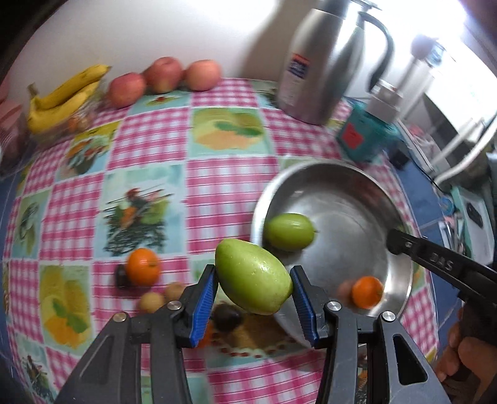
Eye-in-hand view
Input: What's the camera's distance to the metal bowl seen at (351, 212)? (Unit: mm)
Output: 243 mm
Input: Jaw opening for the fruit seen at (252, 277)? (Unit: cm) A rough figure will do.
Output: 3 cm
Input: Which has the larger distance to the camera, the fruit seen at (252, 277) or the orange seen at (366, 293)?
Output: The orange
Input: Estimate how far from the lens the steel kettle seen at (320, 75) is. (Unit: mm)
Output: 222 mm
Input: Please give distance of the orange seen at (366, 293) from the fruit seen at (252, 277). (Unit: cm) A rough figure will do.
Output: 16 cm
